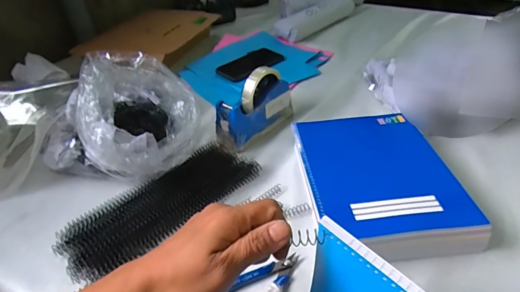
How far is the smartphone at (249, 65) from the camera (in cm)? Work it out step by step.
Opposite edges: (222, 76), (275, 51)
True span across the line of sight ≈ 14.7 cm
Span in pixels = √((275 − 222)² + (76 − 51)²) = 59 px
Focal length ≈ 360 px
Distance from the camera = focal length × true span / span in pixels = 360 × 14.7 / 59 = 89.7 cm
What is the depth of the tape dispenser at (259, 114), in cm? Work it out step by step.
Opposite edges: (216, 136), (288, 84)
True span across the line of sight ≈ 16.2 cm
Span in pixels = √((288 − 216)² + (136 − 84)²) = 89 px
Distance from the camera = focal length × true span / span in pixels = 360 × 16.2 / 89 = 65.5 cm
